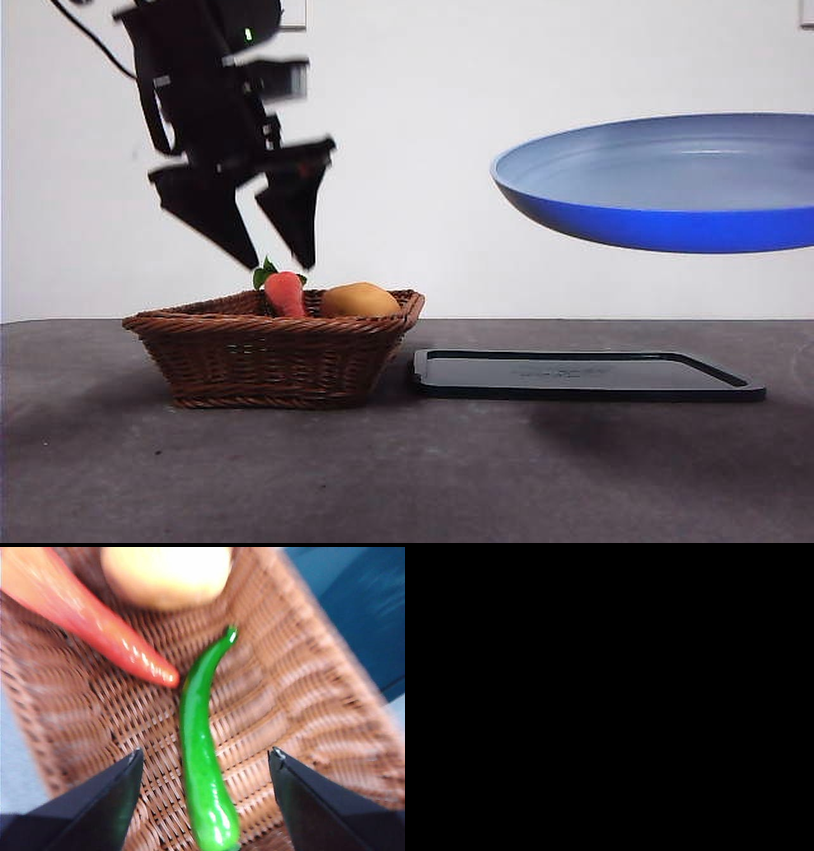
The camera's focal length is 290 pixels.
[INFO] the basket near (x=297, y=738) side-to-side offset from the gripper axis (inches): right by 2.9
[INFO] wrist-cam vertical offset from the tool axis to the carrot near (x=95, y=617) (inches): up by 2.2
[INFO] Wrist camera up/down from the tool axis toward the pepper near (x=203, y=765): down
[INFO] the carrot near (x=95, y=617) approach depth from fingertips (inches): 3.7
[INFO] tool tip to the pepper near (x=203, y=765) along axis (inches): 2.2
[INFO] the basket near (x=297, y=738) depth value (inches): 9.1
